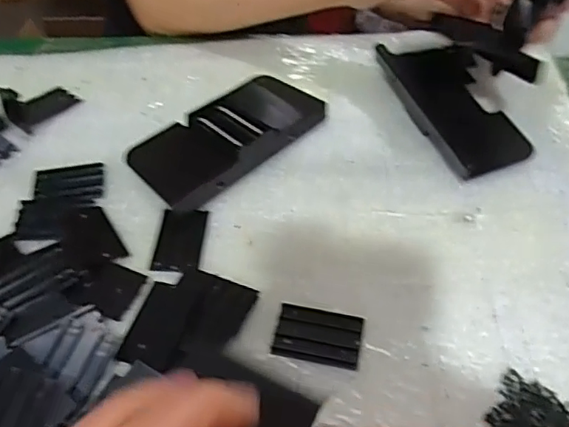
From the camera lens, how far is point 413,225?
1.365ft

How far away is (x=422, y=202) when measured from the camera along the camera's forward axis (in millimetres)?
432

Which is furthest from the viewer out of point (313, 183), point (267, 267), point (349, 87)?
point (349, 87)

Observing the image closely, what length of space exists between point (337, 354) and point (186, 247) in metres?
0.13

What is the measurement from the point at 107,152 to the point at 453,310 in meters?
0.29

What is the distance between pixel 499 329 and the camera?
0.36 m

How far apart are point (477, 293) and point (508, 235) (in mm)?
58

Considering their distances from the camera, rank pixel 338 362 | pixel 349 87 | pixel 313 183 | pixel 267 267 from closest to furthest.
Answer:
1. pixel 338 362
2. pixel 267 267
3. pixel 313 183
4. pixel 349 87

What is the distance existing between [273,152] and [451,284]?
169 mm

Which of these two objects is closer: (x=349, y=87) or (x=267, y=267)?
(x=267, y=267)

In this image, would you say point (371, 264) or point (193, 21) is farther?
point (193, 21)

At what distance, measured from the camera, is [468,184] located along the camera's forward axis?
0.44 meters

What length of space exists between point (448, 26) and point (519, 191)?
15.7 cm

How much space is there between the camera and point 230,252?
0.40m

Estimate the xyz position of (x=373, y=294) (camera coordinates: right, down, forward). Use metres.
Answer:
(0.059, 0.054, 0.379)

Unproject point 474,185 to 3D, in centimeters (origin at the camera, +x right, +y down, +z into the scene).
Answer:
(14.7, -2.1, 44.1)

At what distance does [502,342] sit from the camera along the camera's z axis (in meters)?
0.36

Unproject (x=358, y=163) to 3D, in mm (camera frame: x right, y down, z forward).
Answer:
(60, -40, 458)

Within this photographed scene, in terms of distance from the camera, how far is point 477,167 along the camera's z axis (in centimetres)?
45.0

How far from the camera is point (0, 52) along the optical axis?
564 millimetres

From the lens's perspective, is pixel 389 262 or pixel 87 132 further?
pixel 87 132

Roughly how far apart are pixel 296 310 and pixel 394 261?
7.9cm

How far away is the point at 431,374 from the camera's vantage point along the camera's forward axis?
0.35 meters
